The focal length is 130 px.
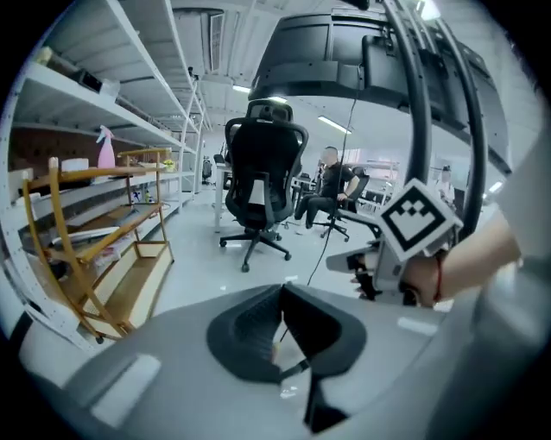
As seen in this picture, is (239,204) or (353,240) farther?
(353,240)

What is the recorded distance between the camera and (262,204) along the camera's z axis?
845mm

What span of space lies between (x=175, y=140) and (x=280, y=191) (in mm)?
1461

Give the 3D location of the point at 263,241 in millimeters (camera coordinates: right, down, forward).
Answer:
(-105, 191, 1161)

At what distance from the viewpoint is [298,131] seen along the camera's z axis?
69.1 centimetres

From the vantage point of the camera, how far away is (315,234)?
1.825m

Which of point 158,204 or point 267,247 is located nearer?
point 158,204

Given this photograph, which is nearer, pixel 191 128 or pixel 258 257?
pixel 258 257

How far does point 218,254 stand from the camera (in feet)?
3.433

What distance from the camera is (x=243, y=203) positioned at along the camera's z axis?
0.849 metres

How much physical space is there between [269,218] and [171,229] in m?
1.200

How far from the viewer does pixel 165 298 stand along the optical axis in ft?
1.762

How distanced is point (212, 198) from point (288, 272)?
2.738 m

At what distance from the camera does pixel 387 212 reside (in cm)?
12.1

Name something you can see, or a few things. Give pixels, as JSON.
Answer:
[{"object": "pink spray bottle", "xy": [104, 149]}]

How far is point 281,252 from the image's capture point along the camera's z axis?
1.242 metres

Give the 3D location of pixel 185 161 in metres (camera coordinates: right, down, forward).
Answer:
(-2.042, -1.320, 2.467)

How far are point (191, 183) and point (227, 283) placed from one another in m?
2.609
